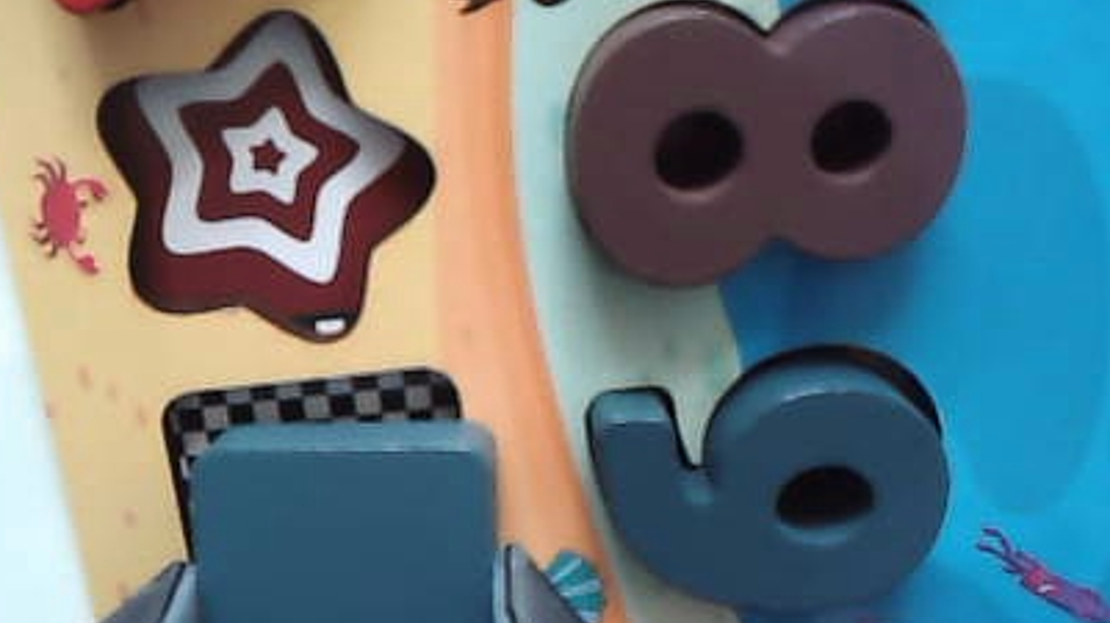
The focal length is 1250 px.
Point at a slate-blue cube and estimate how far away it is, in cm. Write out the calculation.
Pixel: (344, 538)
Opposite edges: (197, 577), (491, 577)
Span in the image = 491 - 197 = 294 px
Physical span ≈ 2.9 cm
Distance from the camera = focal length · physical span / span in the image = 1250 · 2.9 / 294 = 12.3 cm
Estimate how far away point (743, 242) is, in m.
0.13
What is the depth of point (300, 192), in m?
0.14
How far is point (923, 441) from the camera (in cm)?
14.0
